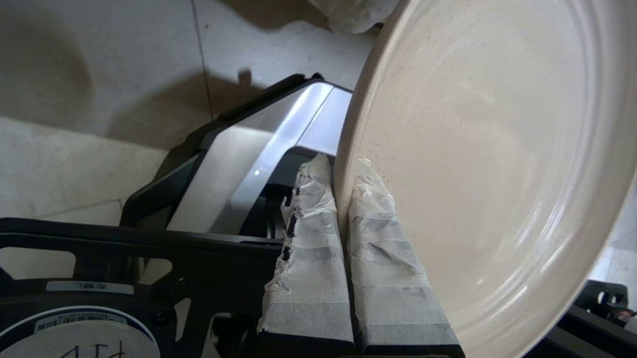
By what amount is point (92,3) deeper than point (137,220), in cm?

I'd say 9.8 centimeters.

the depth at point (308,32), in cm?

I'd estimate 72.8 centimeters.

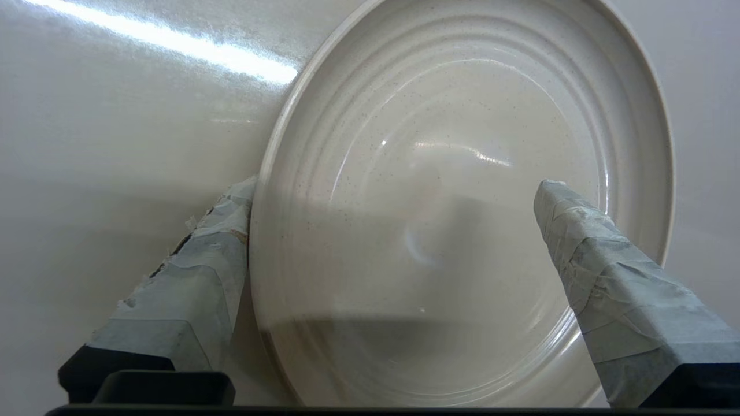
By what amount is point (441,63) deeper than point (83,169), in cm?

I'd say 3.7 centimeters.

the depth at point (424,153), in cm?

I'd estimate 16.0 centimeters.

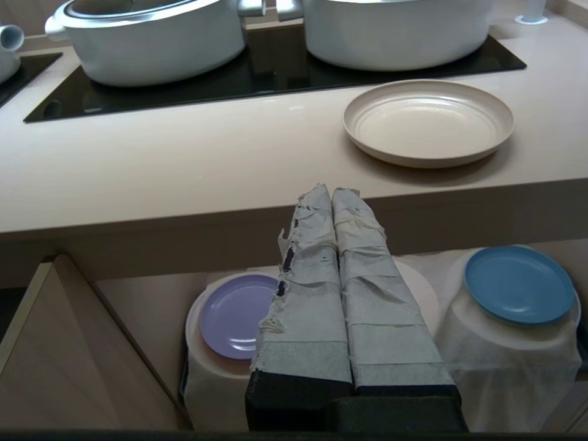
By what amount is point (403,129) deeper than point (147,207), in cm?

I'd say 6.7 centimeters.

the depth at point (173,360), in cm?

I'd estimate 73.6 centimeters.

